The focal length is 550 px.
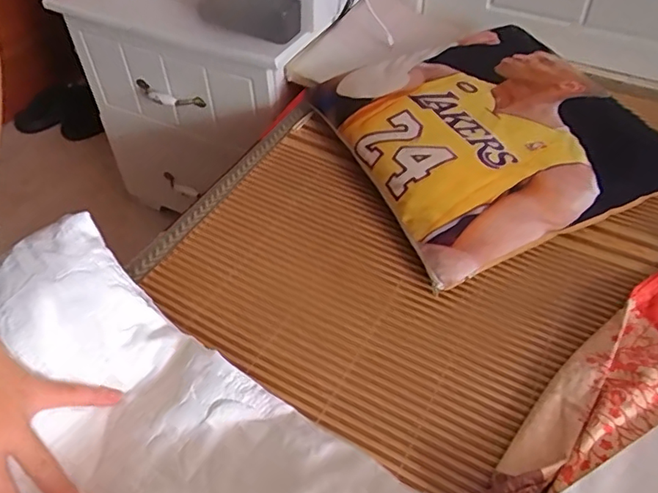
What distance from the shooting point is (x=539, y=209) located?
0.56 m

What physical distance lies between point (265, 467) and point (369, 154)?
1.280 ft

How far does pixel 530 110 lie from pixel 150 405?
513 mm

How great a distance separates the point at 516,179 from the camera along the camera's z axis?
574 millimetres

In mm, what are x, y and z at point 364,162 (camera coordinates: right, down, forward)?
(42, -99, 649)

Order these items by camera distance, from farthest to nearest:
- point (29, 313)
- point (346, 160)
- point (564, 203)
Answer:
point (346, 160) > point (564, 203) > point (29, 313)

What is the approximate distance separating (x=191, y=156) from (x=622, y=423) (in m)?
0.84

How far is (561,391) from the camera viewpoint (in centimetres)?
46.2

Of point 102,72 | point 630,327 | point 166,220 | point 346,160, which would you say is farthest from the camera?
point 166,220

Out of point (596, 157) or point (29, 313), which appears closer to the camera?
point (29, 313)

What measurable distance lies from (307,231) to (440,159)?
0.837 ft

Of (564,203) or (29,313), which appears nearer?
(29,313)

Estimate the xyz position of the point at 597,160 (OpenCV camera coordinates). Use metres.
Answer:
(0.292, -0.094, 0.586)

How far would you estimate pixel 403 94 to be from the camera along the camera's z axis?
0.67m

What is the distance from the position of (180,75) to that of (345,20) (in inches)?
11.54

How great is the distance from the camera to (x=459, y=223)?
0.55 meters

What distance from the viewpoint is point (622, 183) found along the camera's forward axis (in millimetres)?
568

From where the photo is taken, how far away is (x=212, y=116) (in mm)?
939

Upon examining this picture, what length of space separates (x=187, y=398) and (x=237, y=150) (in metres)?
0.65

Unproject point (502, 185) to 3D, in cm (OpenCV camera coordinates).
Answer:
(18.1, -6.4, 56.5)

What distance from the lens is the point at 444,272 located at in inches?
21.22

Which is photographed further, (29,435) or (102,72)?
(102,72)

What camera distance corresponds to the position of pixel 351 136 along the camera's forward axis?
0.67 m
